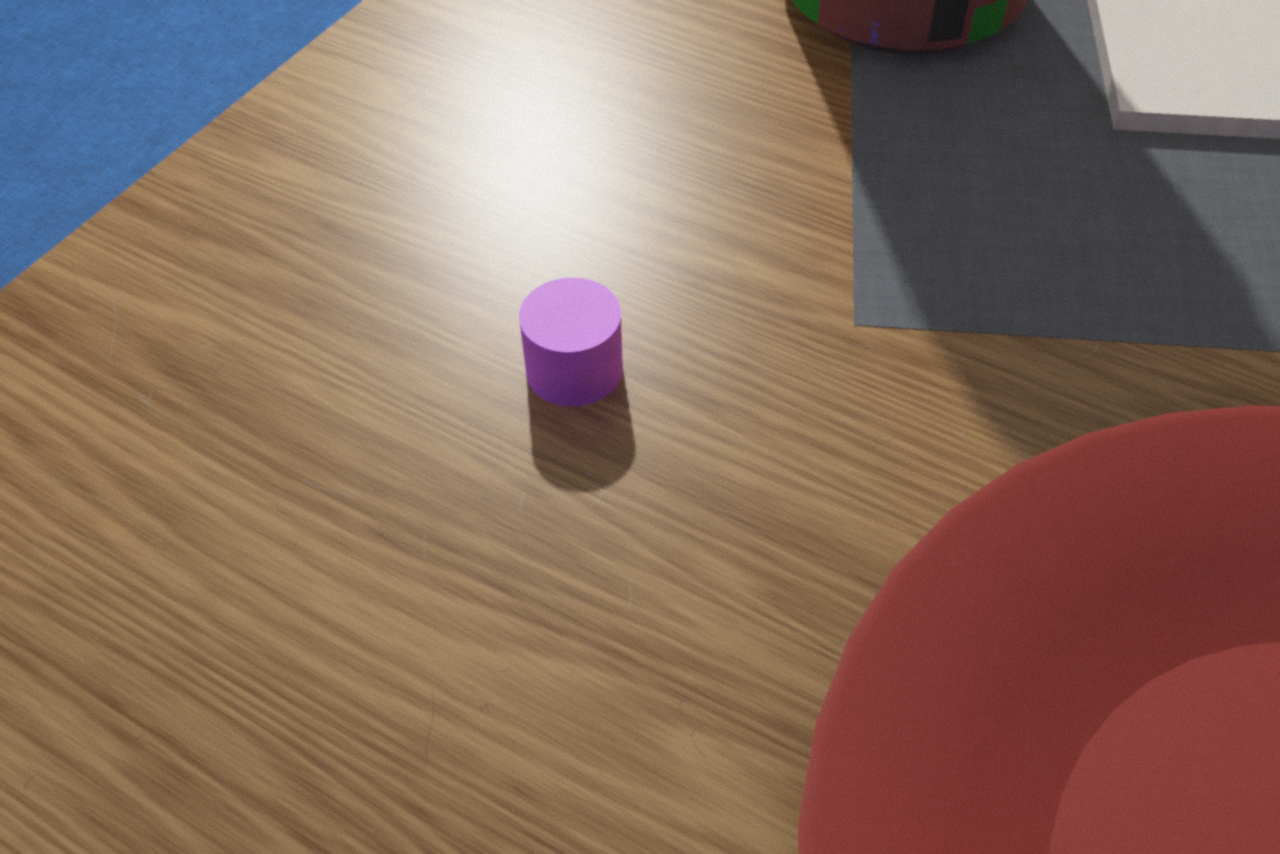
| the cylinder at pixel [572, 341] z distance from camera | 294 mm |
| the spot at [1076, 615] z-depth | 258 mm |
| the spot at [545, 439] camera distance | 302 mm |
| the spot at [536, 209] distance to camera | 353 mm |
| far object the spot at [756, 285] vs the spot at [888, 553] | the spot at [756, 285] |
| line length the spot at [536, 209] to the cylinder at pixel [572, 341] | 73 mm |
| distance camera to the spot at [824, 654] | 265 mm |
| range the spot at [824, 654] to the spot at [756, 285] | 110 mm |
